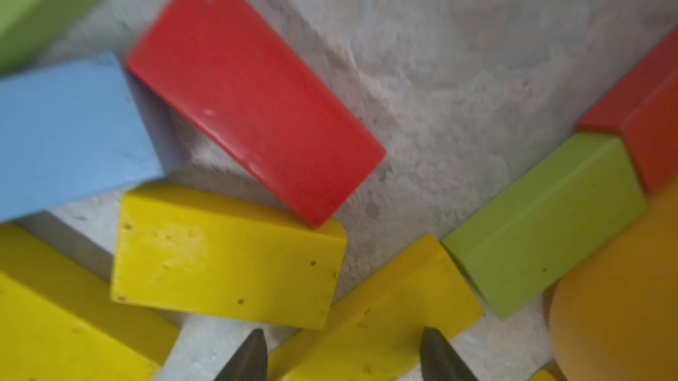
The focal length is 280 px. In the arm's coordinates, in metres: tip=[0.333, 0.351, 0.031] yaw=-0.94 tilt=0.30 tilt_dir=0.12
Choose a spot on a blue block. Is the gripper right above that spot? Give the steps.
Blue block: at (60, 134)
Where the gripper would land: (345, 340)
Error right in the picture ≈ -0.068 m
Error up in the picture ≈ 0.065 m
Picture right, in the arm's axes = (cos(yaw), sin(yaw)) = (cos(-0.94), sin(-0.94)) = (0.590, -0.808)
Picture up, in the arm's axes = (-sin(yaw), cos(yaw)) = (0.808, 0.590)
Move = error right × picture right + error up × picture up = -0.068 × (0.590, -0.808) + 0.065 × (0.808, 0.590) = (0.012, 0.093) m
Goal = tip + move = (0.333, 0.351) + (0.012, 0.093) = (0.345, 0.444) m
Distance to move = √(0.012² + 0.093²) = 0.094 m
Lined up (within 0.02 m)? 0.094 ≥ 0.02, so no
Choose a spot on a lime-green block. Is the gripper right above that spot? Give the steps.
Lime-green block: at (577, 199)
Where the gripper would land: (345, 340)
Error right in the picture ≈ 0.073 m
Error up in the picture ≈ 0.044 m
Picture right, in the arm's axes = (cos(yaw), sin(yaw)) = (cos(-0.94), sin(-0.94)) = (0.590, -0.808)
Picture up, in the arm's axes = (-sin(yaw), cos(yaw)) = (0.808, 0.590)
Move = error right × picture right + error up × picture up = 0.073 × (0.590, -0.808) + 0.044 × (0.808, 0.590) = (0.079, -0.033) m
Goal = tip + move = (0.333, 0.351) + (0.079, -0.033) = (0.412, 0.318) m
Distance to move = √(0.079² + (-0.033)²) = 0.086 m
Lined up (within 0.02 m)? 0.086 ≥ 0.02, so no
